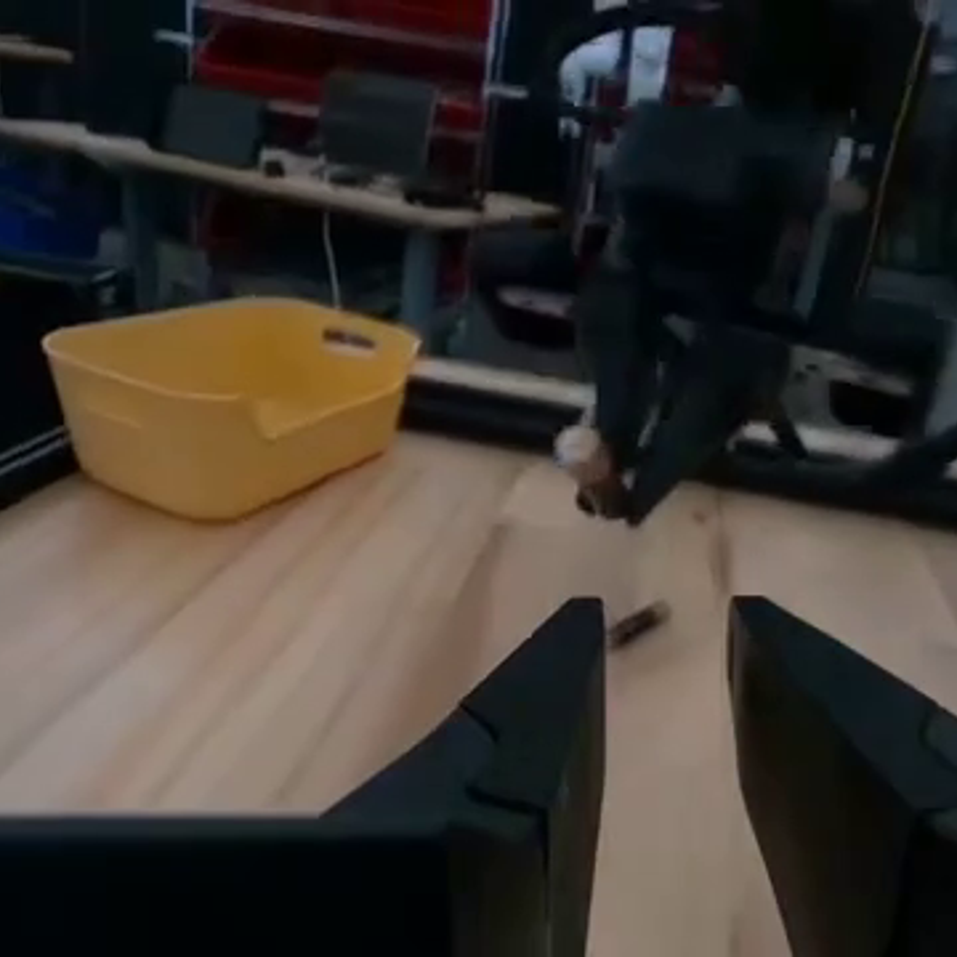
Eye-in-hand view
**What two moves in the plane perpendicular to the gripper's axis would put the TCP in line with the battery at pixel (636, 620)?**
You'd move 18 millimeters to the right and 161 millimeters down.

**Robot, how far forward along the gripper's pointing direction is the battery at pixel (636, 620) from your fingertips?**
Roughly 297 millimeters ahead of the tips.

